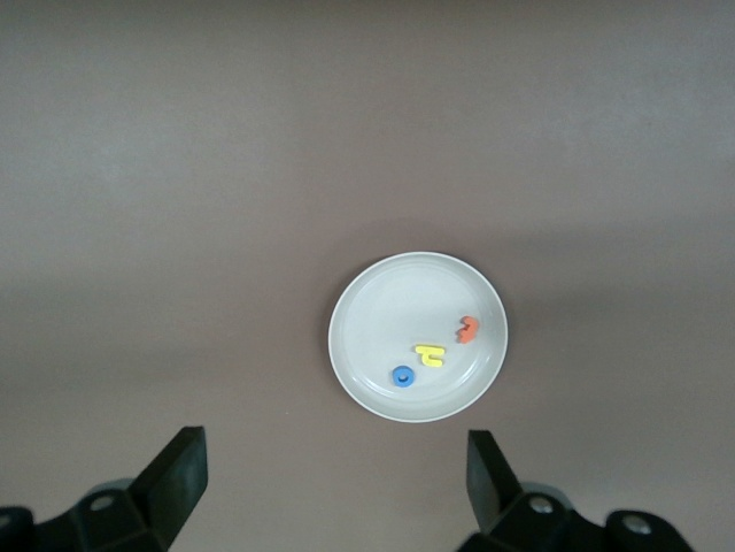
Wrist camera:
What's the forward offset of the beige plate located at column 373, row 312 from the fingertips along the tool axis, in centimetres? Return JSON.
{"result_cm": 34.0}

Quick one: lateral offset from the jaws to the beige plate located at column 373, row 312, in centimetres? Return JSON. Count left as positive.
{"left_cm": -1.8}

